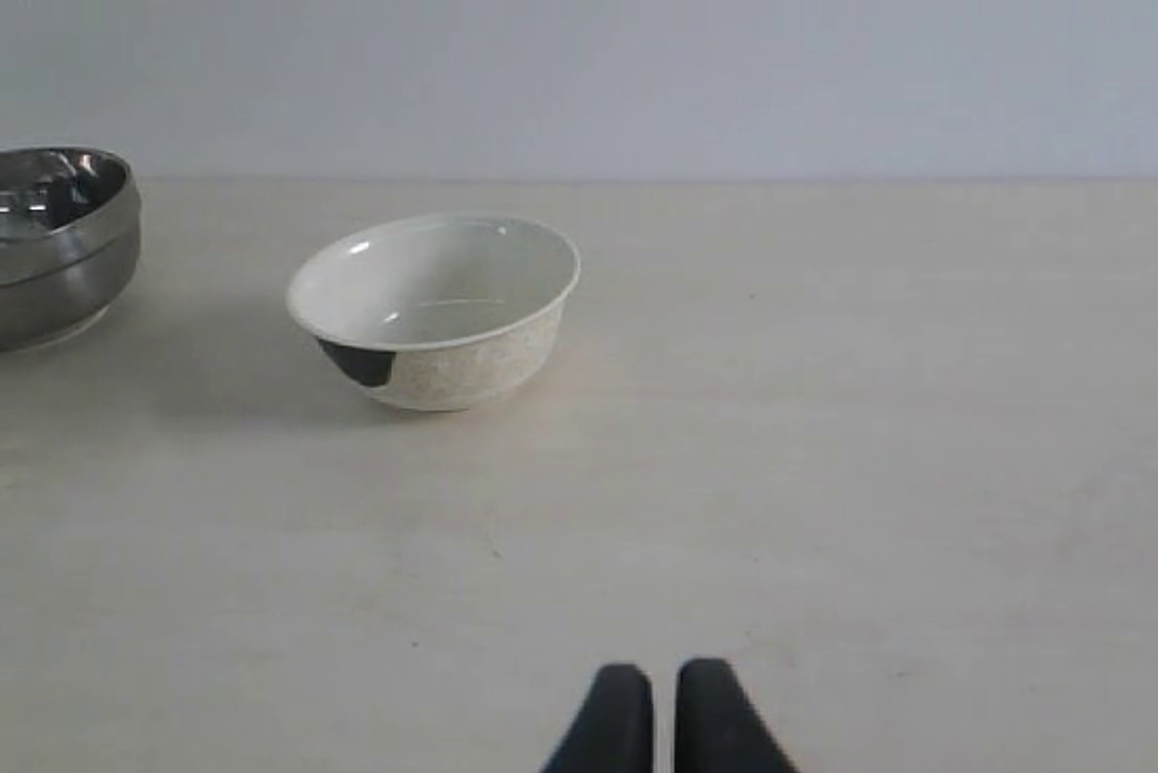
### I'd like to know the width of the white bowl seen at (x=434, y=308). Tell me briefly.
The white bowl seen at (x=434, y=308) is roughly 113 mm across.

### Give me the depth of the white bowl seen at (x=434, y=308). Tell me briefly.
Measured from the camera, the white bowl seen at (x=434, y=308) is 503 mm away.

